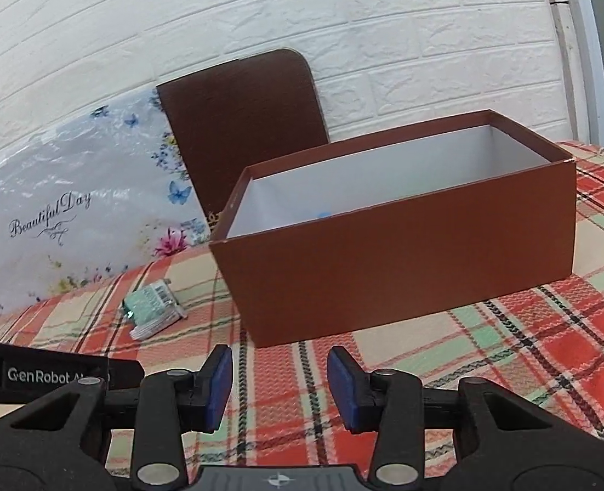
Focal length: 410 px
> Give me the depth of point <256, 23>.
1: 22 centimeters
2: 52 centimeters
3: 34 centimeters
2
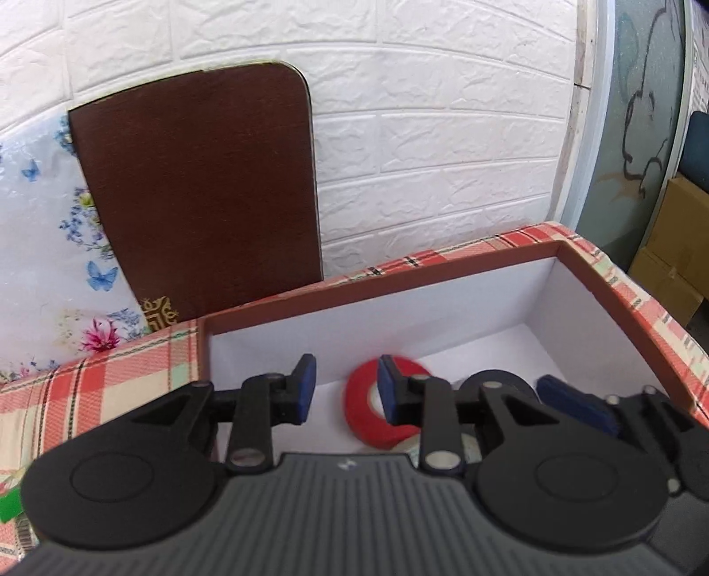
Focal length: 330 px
> Give me the depth of point <321, 310>.
1: 30 centimeters
2: 20 centimeters
2
